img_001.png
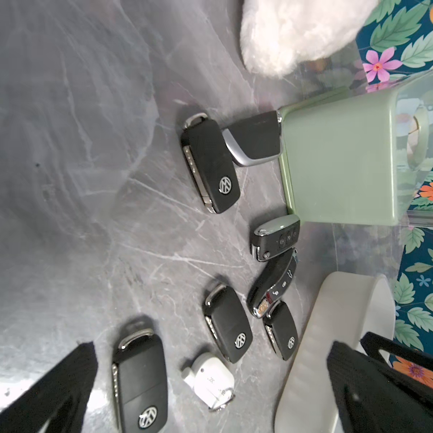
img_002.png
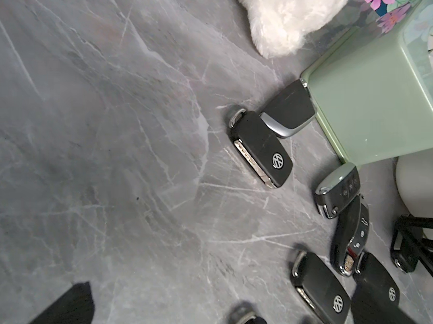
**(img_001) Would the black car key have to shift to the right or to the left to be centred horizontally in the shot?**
right

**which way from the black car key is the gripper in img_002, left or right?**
left

